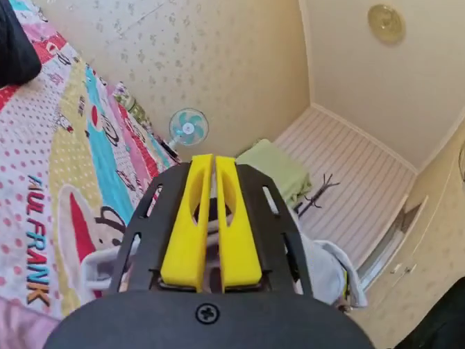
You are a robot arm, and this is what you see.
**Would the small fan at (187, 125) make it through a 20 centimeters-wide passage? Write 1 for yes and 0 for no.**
0

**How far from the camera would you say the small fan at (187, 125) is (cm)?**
About 216.7 centimeters

